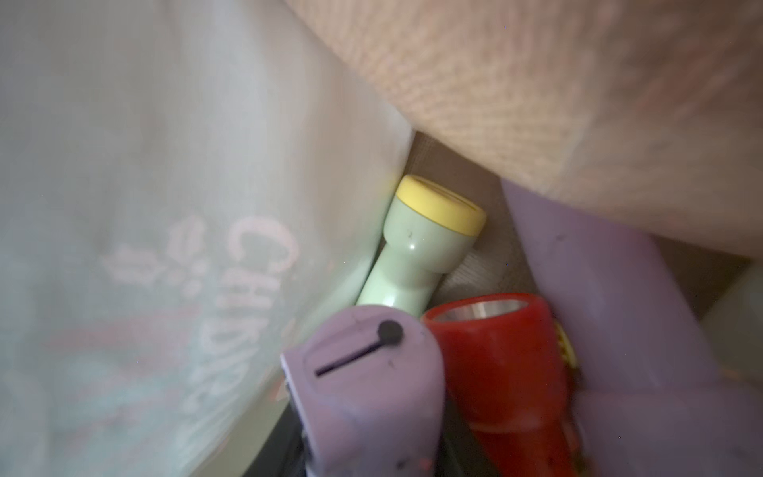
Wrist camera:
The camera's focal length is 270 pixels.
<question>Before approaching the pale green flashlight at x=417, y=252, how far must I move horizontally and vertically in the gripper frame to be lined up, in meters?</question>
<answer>right 0.022 meters; up 0.023 meters</answer>
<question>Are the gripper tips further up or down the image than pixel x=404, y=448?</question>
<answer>up</answer>
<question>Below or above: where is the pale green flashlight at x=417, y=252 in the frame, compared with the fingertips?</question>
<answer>above</answer>
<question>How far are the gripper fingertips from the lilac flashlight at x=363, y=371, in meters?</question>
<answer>roughly 0.040 meters</answer>
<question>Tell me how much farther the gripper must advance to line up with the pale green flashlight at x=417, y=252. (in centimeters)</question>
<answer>roughly 5.3 centimeters</answer>
